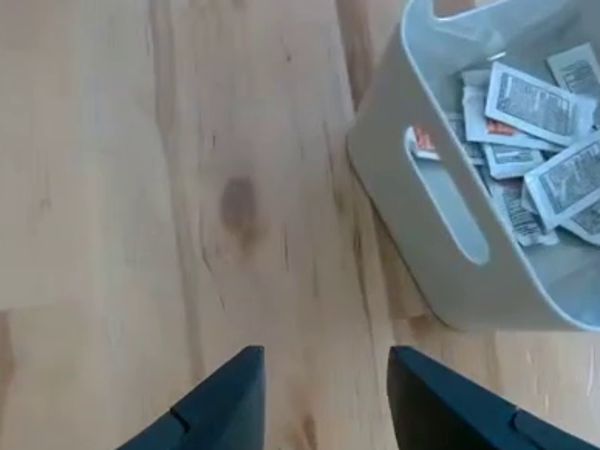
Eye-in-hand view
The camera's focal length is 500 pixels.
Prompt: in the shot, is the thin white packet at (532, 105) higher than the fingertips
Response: yes

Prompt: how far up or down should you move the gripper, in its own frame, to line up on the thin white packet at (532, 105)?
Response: 4.9 cm up

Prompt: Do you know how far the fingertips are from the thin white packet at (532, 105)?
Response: ~22.3 cm

